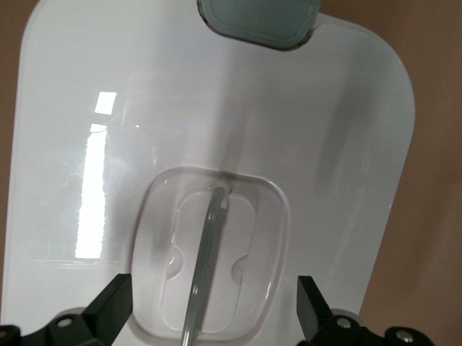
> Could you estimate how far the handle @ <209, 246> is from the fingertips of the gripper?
I'd put it at 2.8 cm.
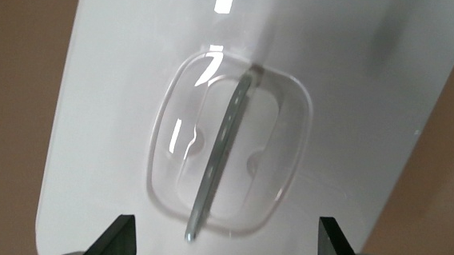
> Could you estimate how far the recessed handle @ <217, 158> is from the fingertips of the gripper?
I'd put it at 8.5 cm.
